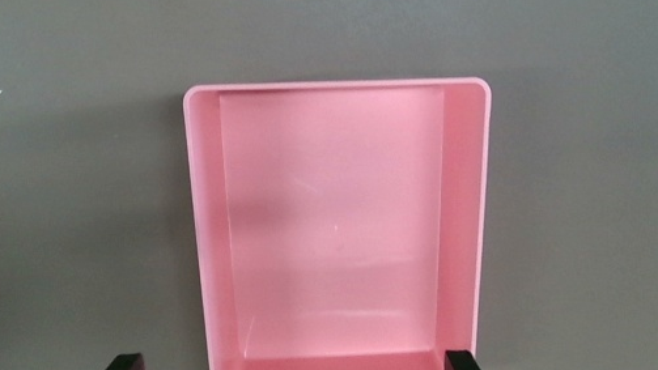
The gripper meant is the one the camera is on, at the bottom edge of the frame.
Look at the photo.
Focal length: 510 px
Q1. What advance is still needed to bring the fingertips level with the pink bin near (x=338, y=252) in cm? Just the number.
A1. 36.4

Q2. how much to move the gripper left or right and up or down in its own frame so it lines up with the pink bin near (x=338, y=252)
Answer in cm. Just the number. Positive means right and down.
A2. [2.4, 6.4]

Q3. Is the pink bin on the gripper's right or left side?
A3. right

